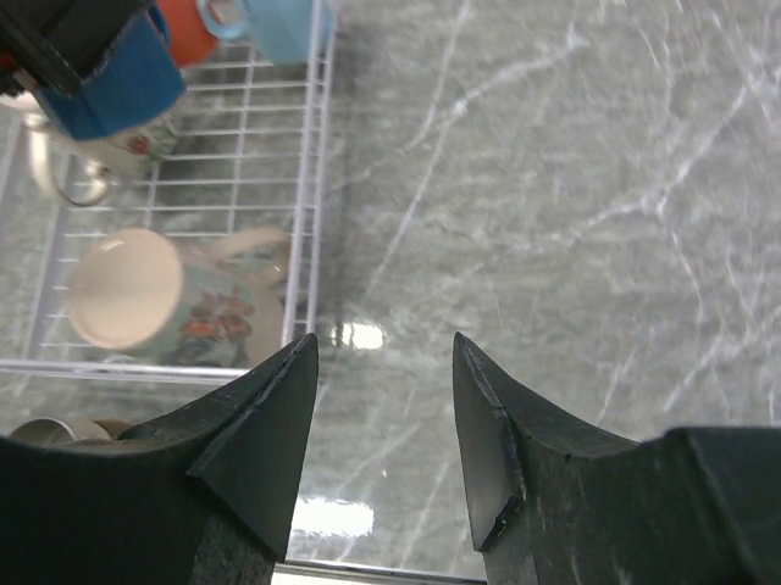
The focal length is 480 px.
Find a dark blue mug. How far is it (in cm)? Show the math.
Pixel: (139, 82)
Opposite edges: (59, 129), (167, 51)
Size in pixels = sqrt((167 - 59)**2 + (129 - 51)**2) = 133 px
True size ~ 7.8 cm
Distance from the camera = focal length * true size / size in pixels = 480 * 7.8 / 133 = 28.2 cm
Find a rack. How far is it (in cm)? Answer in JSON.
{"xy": [245, 170], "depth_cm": 50.3}
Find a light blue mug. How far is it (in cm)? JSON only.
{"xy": [277, 24], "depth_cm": 42.7}
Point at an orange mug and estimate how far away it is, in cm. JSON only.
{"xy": [193, 43], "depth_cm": 46.8}
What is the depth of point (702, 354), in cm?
40.4
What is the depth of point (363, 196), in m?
0.478
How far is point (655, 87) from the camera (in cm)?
47.1
